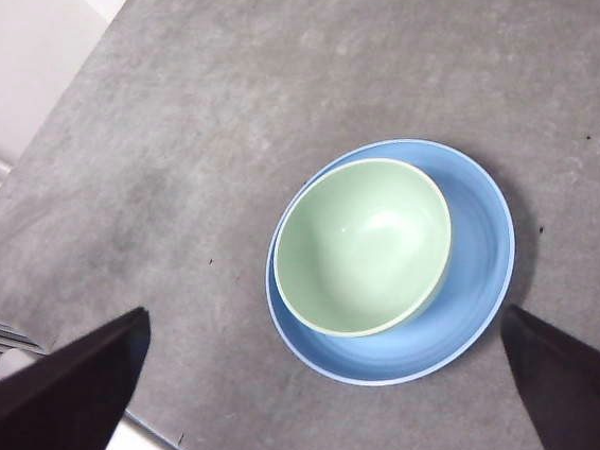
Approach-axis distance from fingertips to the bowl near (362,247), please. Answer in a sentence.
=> Depth-wise, along the approach, the bowl near (362,247) lies in front of the fingers by 253 millimetres.
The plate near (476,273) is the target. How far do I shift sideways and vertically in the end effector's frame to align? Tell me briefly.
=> Shift 109 millimetres right and 98 millimetres down.
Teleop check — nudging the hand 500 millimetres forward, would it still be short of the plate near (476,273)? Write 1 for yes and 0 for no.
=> 0
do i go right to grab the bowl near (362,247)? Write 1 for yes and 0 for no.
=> 1
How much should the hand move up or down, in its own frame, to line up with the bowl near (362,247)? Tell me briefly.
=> It's 103 millimetres down.
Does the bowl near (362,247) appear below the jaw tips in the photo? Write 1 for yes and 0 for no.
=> 0.
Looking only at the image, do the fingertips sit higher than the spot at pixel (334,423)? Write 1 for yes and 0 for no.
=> 1.
